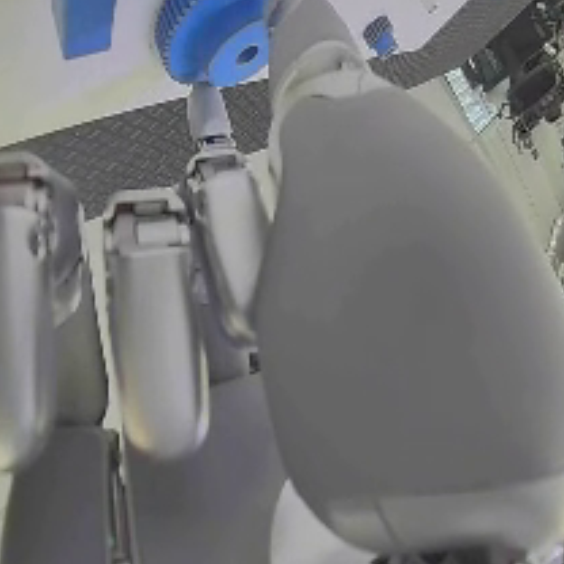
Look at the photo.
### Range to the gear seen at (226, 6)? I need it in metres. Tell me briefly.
Seen from the camera, the gear seen at (226, 6) lies at a depth of 0.107 metres.

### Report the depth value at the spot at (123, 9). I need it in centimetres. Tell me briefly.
The camera is separated from the spot at (123, 9) by 10.0 centimetres.

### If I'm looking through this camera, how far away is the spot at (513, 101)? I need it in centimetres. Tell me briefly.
Looking through the camera, the spot at (513, 101) is about 157.7 centimetres away.

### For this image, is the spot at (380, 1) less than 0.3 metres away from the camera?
Yes

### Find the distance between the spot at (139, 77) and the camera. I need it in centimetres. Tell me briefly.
The distance from the camera to the spot at (139, 77) is 14.3 centimetres.

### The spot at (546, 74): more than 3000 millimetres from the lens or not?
No

